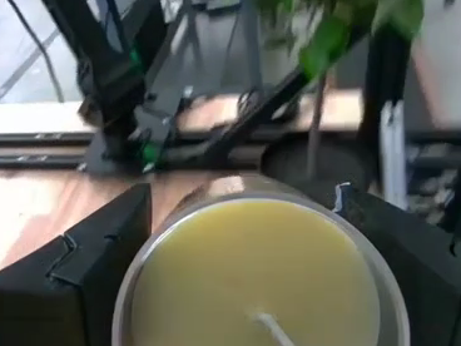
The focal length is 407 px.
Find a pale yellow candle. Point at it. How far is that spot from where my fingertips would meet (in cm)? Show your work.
Where the fingertips would meet: pixel (244, 212), depth ≈ 11.0 cm
Pale yellow candle: pixel (261, 287), depth ≈ 7.0 cm
Ahead = object depth - fingertip depth = 7.0 - 11.0 = -4.0 cm
Right of the fingertips ≈ -0.1 cm
Down from the fingertips ≈ 0.6 cm
Distance = √(ahead² + right² + down²) = √((-4.0)² + (-0.1)² + 0.6²) = 4.0 cm
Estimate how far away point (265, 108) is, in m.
0.51
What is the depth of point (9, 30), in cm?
350.6
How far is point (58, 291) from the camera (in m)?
0.06
